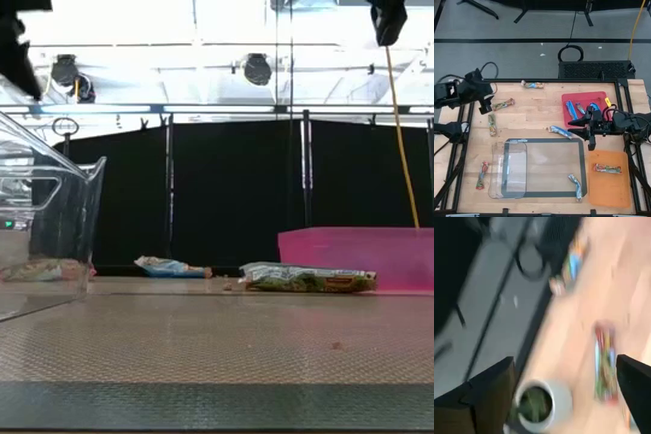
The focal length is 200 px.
* **range to the red-orange bar at (604, 362) from gripper tips (mm):** 231
